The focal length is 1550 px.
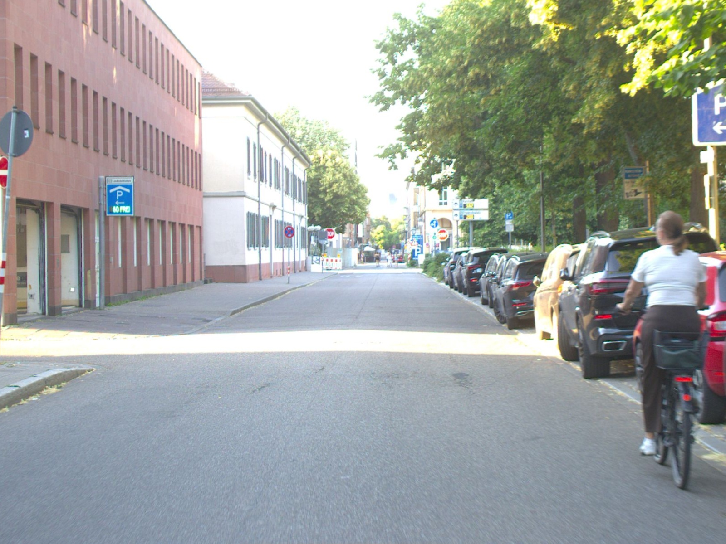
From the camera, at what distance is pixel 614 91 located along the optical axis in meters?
30.1

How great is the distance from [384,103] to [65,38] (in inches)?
662

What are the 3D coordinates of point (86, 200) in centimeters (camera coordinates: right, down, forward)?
(-645, -166, 3616)

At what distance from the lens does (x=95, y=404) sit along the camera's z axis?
16232 millimetres

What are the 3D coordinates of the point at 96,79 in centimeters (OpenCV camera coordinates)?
(-648, -466, 3773)

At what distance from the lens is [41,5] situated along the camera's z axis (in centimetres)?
3156

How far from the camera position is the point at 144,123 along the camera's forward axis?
46.0m

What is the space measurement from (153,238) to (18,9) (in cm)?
1844

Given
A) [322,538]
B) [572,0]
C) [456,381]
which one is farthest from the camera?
[572,0]

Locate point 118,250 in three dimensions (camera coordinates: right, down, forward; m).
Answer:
(-6.15, -0.53, 39.01)

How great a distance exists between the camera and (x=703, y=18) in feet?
63.8

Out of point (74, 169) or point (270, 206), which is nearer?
point (74, 169)

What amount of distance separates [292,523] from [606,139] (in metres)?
27.9

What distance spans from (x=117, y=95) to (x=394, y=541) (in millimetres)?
33719

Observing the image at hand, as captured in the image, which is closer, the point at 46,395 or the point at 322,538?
the point at 322,538

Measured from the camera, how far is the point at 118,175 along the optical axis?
3883 cm

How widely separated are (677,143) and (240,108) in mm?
41228

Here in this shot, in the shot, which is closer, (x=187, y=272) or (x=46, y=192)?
(x=46, y=192)

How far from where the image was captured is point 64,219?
34.2m

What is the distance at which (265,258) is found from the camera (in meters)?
72.9

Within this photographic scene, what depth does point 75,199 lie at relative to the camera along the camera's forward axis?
34813 mm

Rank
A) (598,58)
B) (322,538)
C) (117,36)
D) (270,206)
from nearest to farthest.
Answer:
(322,538) → (598,58) → (117,36) → (270,206)

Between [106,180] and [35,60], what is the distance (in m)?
8.06
